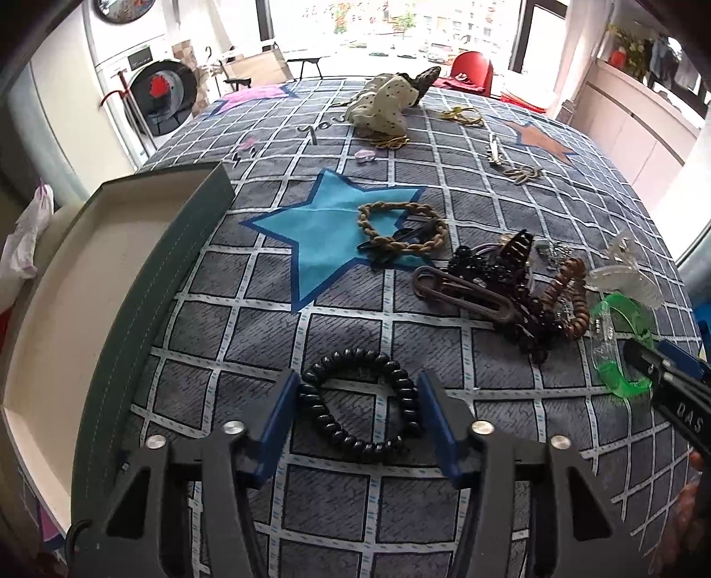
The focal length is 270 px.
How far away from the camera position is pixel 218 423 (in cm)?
11.6

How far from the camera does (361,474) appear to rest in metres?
0.11

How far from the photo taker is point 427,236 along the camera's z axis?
170mm

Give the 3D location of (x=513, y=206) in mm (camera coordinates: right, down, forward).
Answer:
(128, -82, 191)

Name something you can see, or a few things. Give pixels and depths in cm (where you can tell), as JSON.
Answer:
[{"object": "black coil tie", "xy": [360, 405]}, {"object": "braided band", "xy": [402, 229]}, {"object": "blue star", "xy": [329, 231], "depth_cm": 17.5}, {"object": "checked bedspread", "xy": [445, 511], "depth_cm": 9.5}, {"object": "open tray", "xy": [89, 285]}]

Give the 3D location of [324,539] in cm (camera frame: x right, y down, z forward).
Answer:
(-1.5, 10.6, 8.9)

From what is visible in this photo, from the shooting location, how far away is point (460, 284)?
0.14 metres

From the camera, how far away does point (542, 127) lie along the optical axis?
1.024ft

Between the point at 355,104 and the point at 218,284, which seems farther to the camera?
the point at 355,104

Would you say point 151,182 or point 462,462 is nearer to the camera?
point 462,462

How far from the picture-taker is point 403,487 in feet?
0.34

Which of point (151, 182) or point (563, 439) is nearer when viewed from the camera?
point (563, 439)

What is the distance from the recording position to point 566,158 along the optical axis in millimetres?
260

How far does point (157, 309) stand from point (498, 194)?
26.8 centimetres

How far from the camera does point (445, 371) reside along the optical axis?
12.9 cm

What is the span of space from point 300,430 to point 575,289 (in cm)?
19.0

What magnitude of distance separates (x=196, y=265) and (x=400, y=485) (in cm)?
18.1

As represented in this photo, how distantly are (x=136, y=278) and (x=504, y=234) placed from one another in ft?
0.78
